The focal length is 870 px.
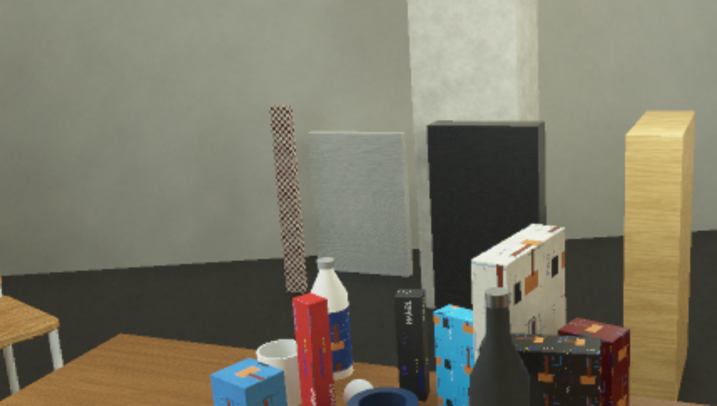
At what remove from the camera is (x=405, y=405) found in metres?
1.360

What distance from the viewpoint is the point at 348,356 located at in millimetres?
1552

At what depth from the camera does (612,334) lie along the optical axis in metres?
1.196

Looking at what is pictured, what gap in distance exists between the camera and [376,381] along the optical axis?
152.7 cm

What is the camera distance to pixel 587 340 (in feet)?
3.731

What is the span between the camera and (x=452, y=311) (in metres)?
1.321

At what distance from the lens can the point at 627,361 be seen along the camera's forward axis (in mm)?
1219

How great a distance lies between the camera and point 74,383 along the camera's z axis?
5.307 ft
